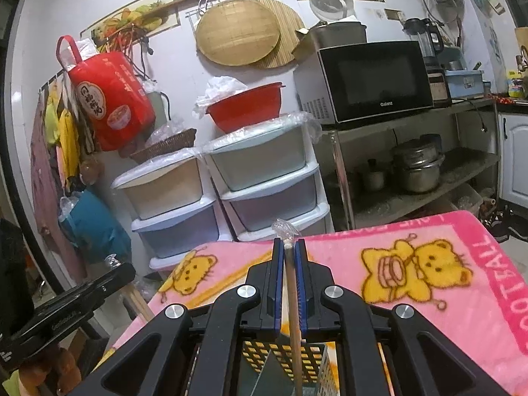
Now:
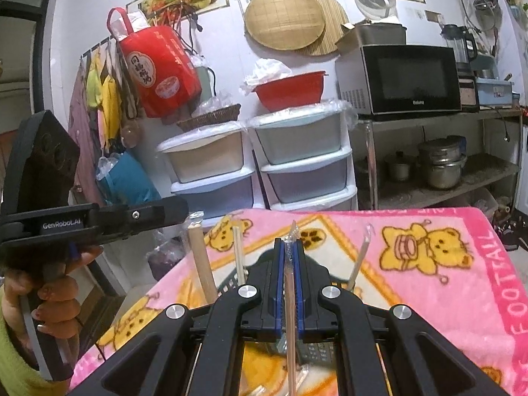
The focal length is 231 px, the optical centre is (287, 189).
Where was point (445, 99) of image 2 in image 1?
[414, 97]
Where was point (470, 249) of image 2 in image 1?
[467, 262]
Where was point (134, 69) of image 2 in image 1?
[84, 101]
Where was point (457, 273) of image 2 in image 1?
[456, 293]
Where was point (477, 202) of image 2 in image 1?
[461, 200]
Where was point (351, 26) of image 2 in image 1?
[306, 31]
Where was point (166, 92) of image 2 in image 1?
[119, 123]
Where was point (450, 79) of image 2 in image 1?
[418, 75]
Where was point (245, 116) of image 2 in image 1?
[202, 140]
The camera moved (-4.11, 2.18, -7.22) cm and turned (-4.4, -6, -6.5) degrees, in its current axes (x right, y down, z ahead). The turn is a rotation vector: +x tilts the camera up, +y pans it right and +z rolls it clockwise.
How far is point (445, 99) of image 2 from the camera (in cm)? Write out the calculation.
In image 1: (414, 97)
Lens distortion: too large to triangulate
Depth by eye ≈ 66.9 cm
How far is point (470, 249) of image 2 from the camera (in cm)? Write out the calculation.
In image 1: (467, 262)
Lens distortion: too large to triangulate
Depth by eye ≈ 36.1 cm
